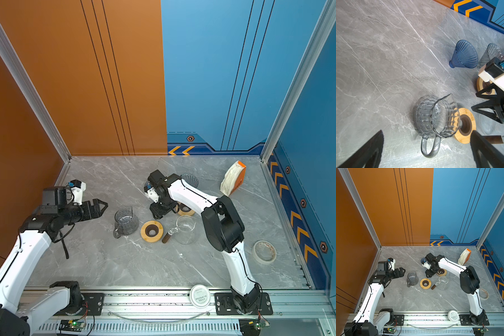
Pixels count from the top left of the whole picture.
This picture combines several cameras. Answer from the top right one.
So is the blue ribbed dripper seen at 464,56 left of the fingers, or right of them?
The side of the gripper that the blue ribbed dripper seen at 464,56 is on is the right.
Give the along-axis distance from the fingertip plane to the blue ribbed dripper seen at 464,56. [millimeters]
In the gripper's forward direction, the gap from the tips to the blue ribbed dripper seen at 464,56 measures 293 mm.
